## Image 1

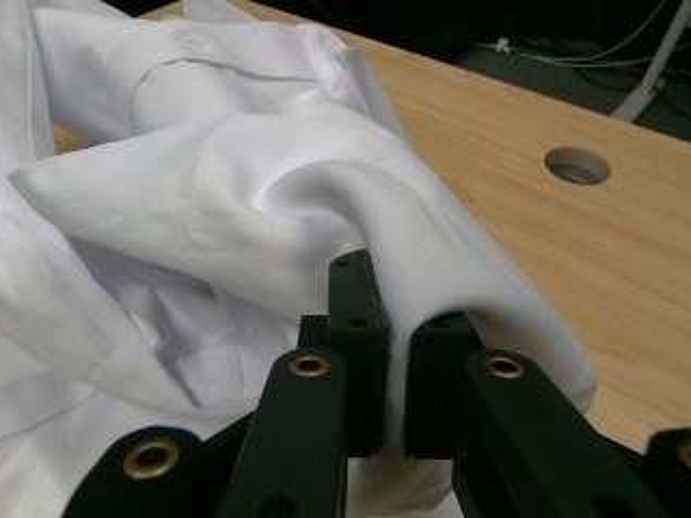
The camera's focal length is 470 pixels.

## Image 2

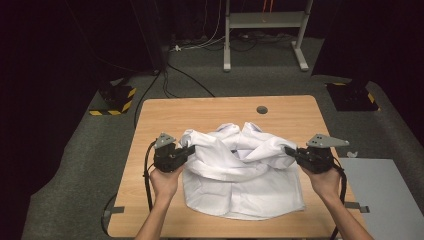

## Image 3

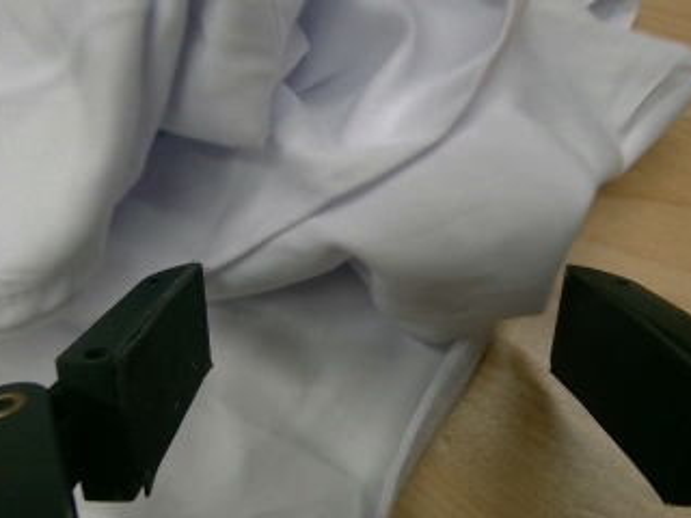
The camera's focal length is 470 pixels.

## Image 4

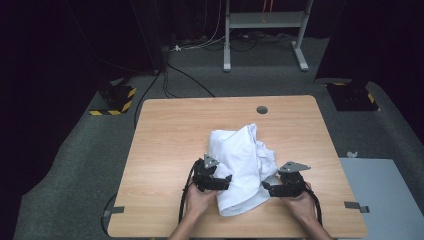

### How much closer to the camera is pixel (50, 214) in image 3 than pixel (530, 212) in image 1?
246 mm

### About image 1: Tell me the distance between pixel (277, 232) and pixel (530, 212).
274 mm

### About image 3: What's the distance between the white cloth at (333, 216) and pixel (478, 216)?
26 mm

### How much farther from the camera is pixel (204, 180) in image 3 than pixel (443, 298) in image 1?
26 mm

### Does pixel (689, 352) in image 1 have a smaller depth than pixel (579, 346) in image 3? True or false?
false

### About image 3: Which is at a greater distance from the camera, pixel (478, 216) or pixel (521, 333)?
pixel (521, 333)

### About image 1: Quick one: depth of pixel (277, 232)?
109 mm

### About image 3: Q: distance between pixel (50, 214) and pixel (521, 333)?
103 mm

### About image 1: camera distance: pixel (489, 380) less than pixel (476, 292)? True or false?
true

